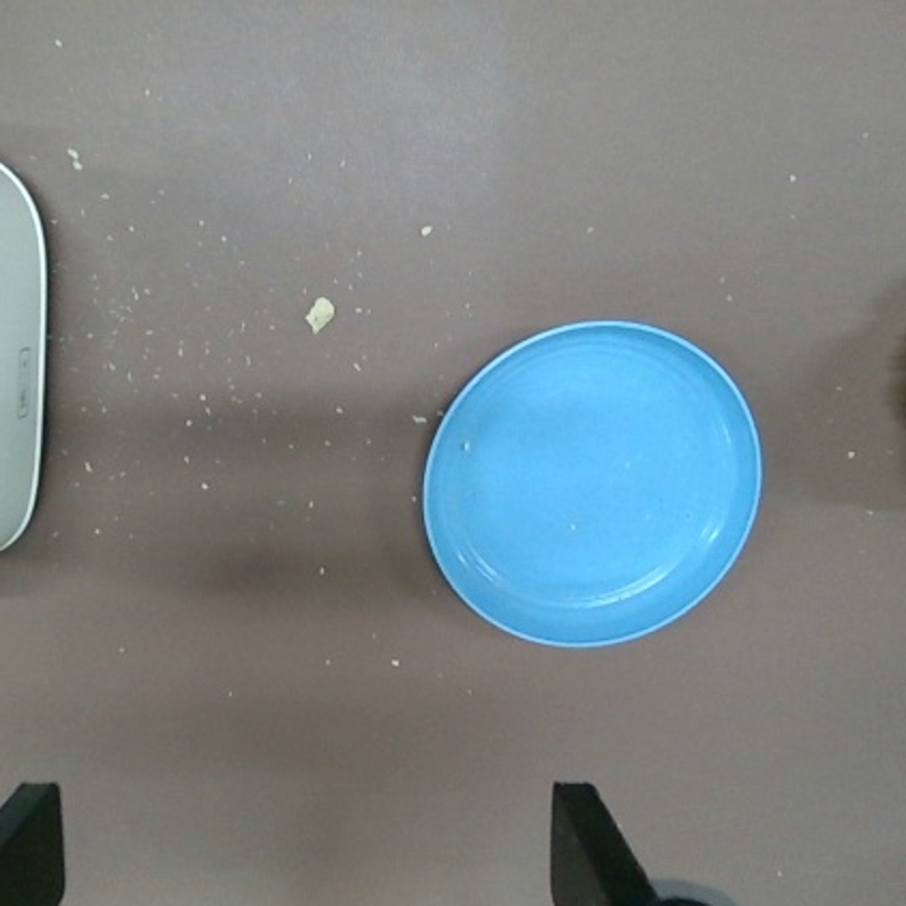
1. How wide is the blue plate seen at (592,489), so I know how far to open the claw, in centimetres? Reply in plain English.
The blue plate seen at (592,489) is roughly 19.8 cm across.
